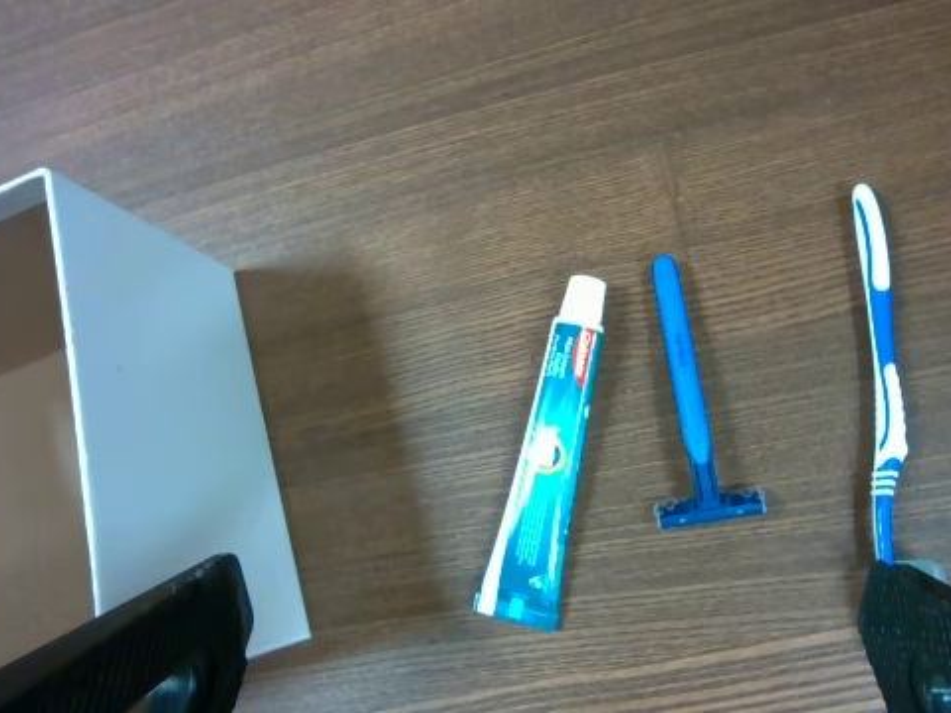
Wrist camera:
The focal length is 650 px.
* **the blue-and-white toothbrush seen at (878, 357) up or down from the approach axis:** down
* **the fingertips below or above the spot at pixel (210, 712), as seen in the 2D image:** above
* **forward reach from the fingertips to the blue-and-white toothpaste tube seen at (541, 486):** 141 millimetres
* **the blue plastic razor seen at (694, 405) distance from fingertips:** 166 millimetres
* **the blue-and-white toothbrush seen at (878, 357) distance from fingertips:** 203 millimetres
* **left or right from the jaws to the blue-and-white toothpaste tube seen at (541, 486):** left
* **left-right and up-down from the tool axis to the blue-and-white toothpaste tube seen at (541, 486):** left by 12 millimetres, down by 84 millimetres
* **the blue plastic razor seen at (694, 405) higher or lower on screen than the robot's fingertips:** higher
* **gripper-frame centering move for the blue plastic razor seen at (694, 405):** right by 48 millimetres, down by 52 millimetres
